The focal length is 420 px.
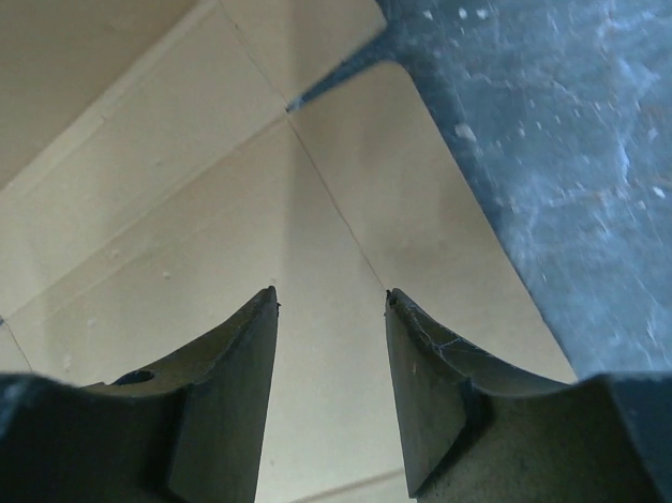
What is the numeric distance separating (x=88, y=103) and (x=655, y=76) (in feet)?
0.872

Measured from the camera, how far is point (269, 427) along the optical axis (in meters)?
0.230

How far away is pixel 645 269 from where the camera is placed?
0.532ft

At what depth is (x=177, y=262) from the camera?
0.229 m

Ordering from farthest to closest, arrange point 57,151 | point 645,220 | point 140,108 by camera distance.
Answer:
point 57,151
point 140,108
point 645,220

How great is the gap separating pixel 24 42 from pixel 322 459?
287 mm

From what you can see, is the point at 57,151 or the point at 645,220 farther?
the point at 57,151

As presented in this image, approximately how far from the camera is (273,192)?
20.4 cm

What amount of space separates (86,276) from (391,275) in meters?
0.187

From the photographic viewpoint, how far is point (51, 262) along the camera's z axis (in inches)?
10.21

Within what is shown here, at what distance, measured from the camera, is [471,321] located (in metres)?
0.186

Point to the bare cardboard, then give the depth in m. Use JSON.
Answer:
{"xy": [185, 208], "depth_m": 0.222}

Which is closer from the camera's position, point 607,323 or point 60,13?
point 607,323

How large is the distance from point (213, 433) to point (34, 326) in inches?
10.76

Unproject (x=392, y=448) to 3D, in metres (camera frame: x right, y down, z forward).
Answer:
(0.029, 0.099, 0.209)

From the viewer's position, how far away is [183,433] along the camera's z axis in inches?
2.19

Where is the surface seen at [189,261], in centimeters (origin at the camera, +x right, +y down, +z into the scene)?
(-8.0, 0.6, 22.7)

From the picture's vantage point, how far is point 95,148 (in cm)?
23.3
